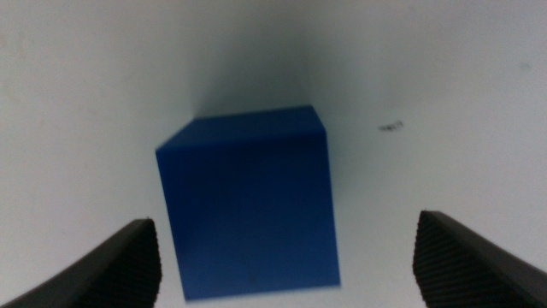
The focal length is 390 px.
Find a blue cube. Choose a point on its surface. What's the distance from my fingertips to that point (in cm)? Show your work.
Where the fingertips would meet: pixel (291, 260), depth ≈ 11.9 cm
Blue cube: pixel (249, 205), depth ≈ 12.3 cm
Ahead = object depth - fingertip depth = 12.3 - 11.9 = 0.4 cm
Right of the fingertips ≈ -1.3 cm
Down from the fingertips ≈ -1.6 cm
Distance = √(ahead² + right² + down²) = √(0.4² + (-1.3)² + (-1.6)²) = 2.1 cm
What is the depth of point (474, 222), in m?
0.168
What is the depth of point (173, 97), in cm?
15.6
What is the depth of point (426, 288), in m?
0.111
